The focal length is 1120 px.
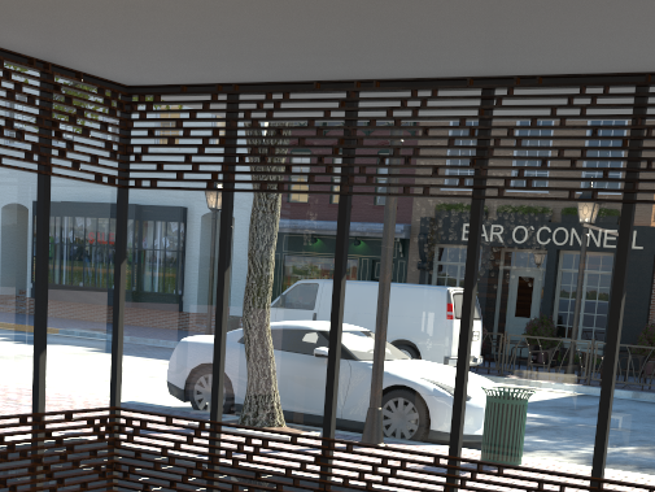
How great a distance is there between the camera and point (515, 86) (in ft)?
21.1

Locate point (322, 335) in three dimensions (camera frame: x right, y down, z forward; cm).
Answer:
(-3, 55, 702)

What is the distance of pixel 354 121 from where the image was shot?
7.00 m

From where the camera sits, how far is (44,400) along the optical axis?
7192 millimetres

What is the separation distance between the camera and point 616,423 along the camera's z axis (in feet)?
19.8

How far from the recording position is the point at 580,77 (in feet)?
20.6

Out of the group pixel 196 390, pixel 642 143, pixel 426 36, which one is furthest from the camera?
pixel 196 390

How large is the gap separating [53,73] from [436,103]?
2.34 m

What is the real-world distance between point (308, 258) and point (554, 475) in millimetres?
2072

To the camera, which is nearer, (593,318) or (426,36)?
(426,36)

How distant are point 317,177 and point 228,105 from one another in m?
0.79

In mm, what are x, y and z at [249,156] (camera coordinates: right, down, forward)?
(-484, -534, 7292)

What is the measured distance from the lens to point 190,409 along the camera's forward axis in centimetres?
749

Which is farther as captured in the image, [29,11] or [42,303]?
[42,303]

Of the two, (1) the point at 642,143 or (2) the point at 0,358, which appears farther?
(2) the point at 0,358

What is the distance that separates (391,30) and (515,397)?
212 cm

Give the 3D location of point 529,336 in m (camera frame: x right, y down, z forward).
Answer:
(1.14, 0.51, 6.34)

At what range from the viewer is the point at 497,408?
21.0ft

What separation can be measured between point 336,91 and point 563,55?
1.61 m

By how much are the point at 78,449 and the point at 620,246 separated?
3755mm

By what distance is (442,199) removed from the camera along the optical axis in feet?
21.9

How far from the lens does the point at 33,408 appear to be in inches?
282

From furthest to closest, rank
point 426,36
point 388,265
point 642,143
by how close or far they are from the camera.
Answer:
point 388,265, point 642,143, point 426,36
